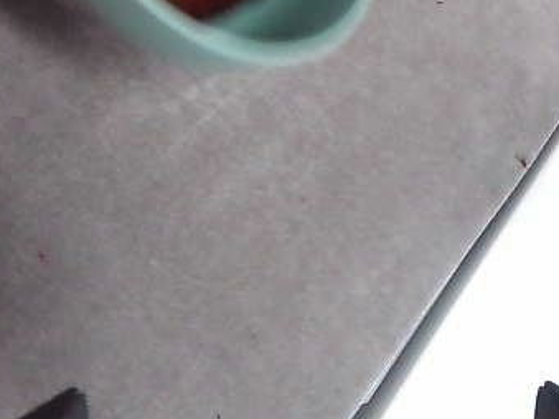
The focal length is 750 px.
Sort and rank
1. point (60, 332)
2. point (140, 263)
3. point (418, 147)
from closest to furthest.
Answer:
point (60, 332), point (140, 263), point (418, 147)

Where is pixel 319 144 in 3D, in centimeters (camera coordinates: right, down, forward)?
(2.0, -3.3, 37.9)

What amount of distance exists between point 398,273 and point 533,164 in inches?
5.34

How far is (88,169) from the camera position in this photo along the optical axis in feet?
1.053

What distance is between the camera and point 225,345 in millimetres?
325

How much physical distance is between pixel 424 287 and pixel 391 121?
0.304 feet

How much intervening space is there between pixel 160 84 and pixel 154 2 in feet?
0.321

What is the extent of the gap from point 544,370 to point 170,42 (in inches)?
10.64

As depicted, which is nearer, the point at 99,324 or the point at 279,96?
the point at 99,324

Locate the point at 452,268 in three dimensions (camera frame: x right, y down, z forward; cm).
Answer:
(9.2, 3.1, 39.4)

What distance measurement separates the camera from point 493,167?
16.92 inches

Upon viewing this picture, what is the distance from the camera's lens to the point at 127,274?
0.315 meters

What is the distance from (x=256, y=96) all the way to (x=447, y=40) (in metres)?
0.141

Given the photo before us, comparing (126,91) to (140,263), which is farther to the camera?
(126,91)

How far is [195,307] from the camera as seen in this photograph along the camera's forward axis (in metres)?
0.324

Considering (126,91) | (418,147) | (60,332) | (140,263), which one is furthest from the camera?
(418,147)

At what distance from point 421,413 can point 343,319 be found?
6.0 cm

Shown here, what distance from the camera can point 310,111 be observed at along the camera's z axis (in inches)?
15.07

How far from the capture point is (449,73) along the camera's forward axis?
1.433 feet

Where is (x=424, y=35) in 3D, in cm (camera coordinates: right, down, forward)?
(8.5, -10.2, 43.6)

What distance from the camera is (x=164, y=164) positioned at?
33.7 cm

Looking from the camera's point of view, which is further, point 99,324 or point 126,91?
point 126,91

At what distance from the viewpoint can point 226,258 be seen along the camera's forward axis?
0.337m
